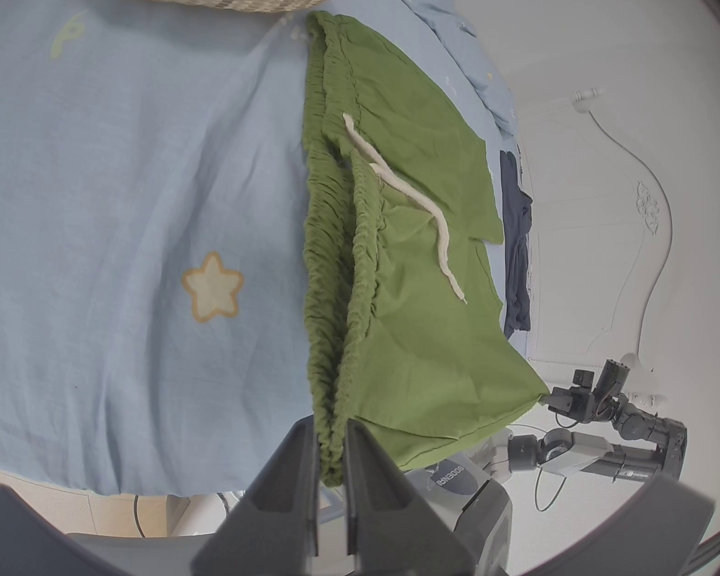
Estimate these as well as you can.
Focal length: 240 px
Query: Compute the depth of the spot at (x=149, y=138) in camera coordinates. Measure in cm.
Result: 8.7 centimetres.
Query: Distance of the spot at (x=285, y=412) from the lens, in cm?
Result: 14.4 centimetres.
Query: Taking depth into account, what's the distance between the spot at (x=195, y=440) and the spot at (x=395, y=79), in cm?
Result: 39.4 centimetres.
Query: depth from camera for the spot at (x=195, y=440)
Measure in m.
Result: 0.101 metres.
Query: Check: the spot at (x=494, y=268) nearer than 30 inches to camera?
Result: Yes.
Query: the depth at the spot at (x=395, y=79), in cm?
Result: 23.7 centimetres.
